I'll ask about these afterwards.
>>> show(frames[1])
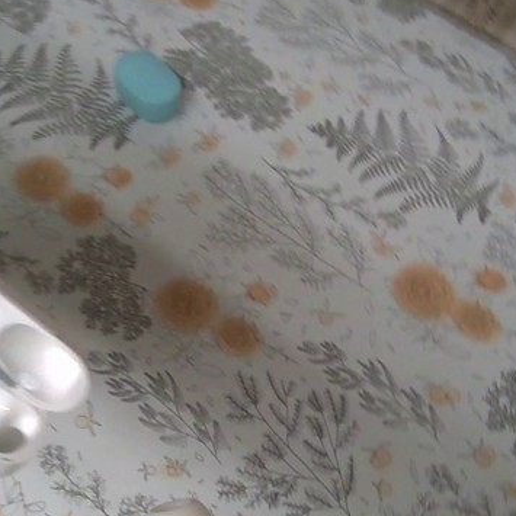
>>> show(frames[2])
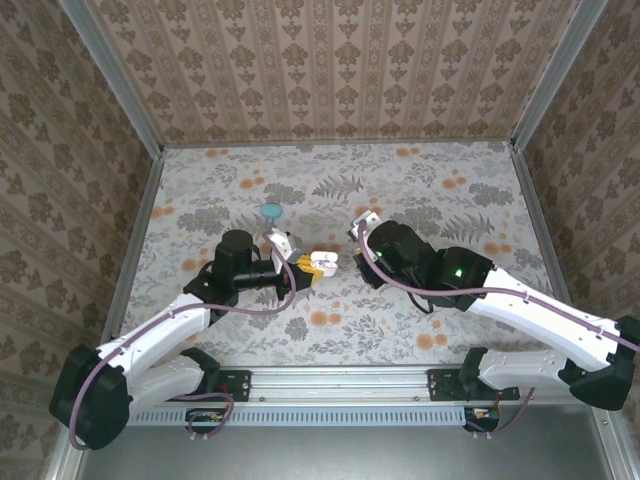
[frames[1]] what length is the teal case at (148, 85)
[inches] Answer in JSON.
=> {"result_in": 2.5}
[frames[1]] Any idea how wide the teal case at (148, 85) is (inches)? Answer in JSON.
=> {"result_in": 1.8}
